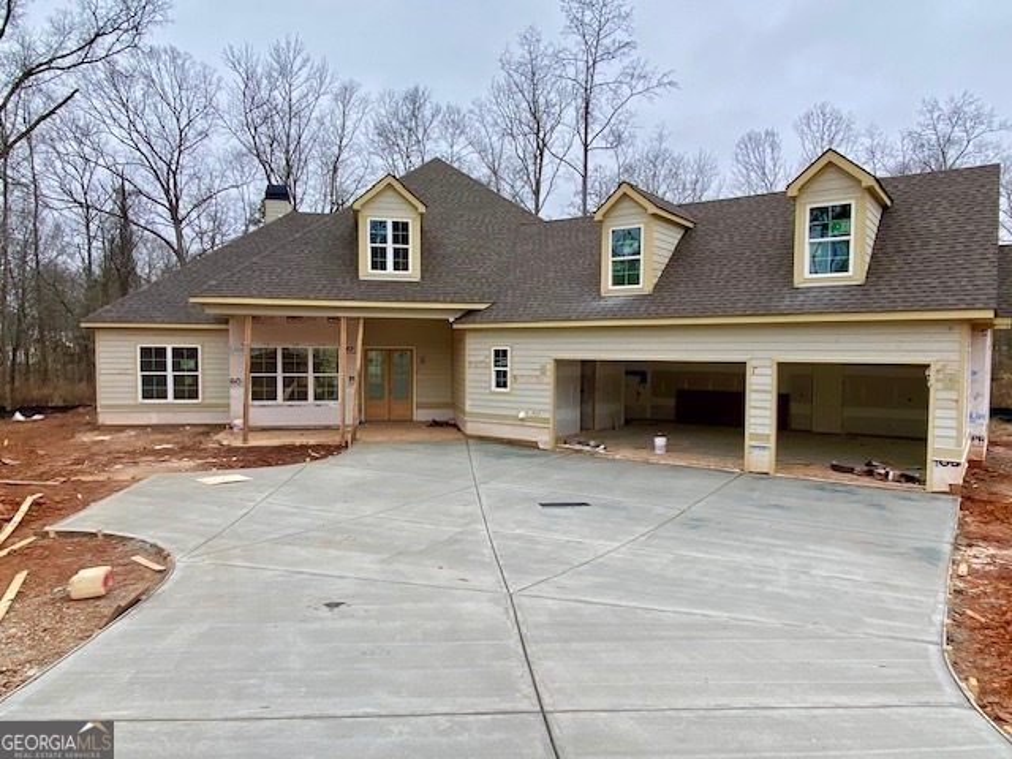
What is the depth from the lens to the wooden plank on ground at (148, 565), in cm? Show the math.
Edges: (131, 556), (165, 571)
Actual size across the view ≈ 39.0 cm
Size in the image = √((165 − 131)² + (571 − 556)²) = 37 px
Focal length ≈ 620 px
Depth = focal length × actual size / size in the image = 620 × 39.0 / 37 = 653.5 cm
